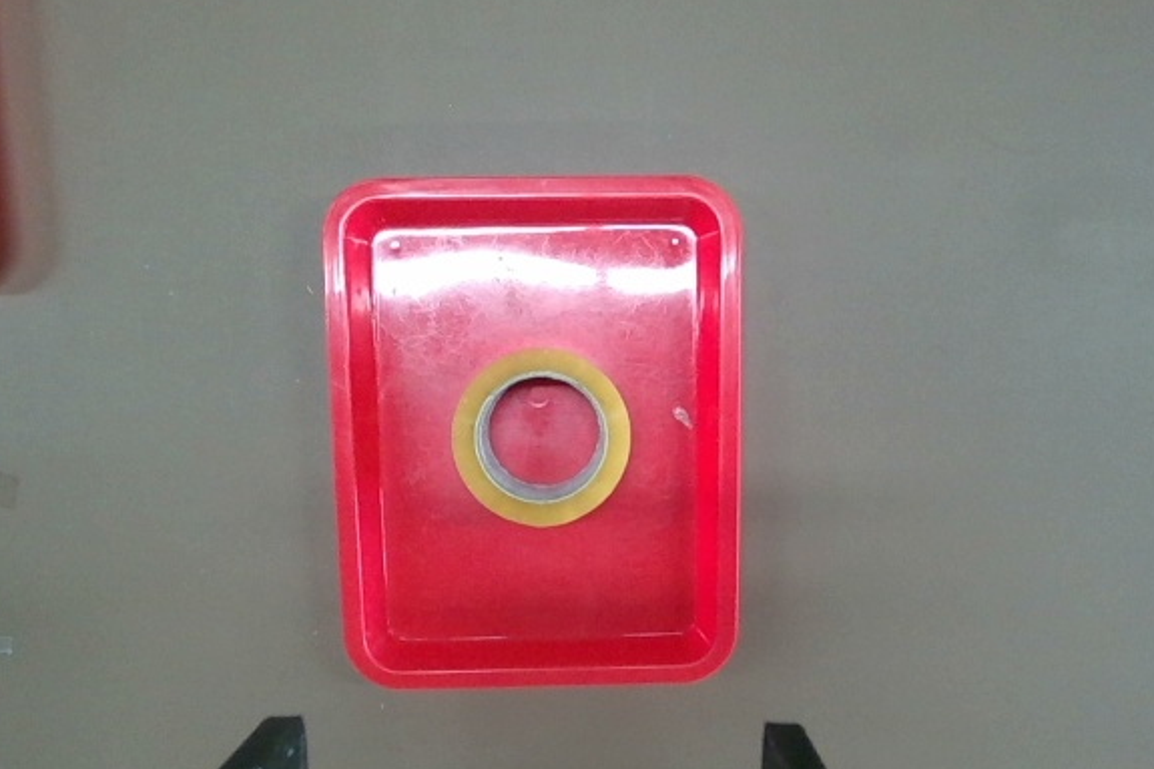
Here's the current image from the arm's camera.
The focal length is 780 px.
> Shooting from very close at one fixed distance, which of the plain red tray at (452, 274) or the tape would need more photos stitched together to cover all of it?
The plain red tray
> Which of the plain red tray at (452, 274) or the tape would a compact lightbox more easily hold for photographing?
The tape
